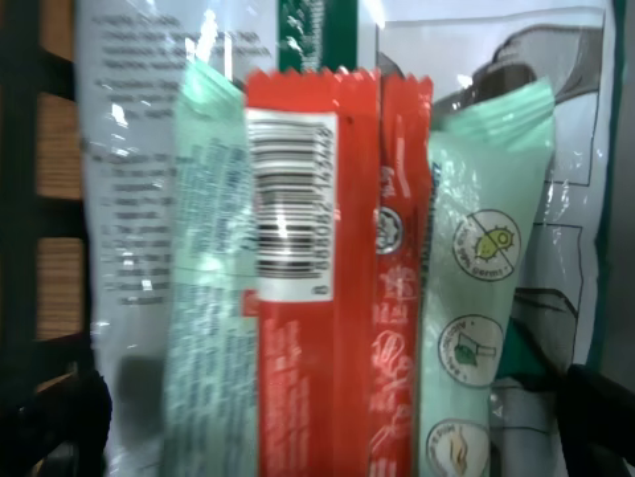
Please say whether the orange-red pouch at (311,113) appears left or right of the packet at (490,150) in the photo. Left.
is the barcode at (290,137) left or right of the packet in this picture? Left.
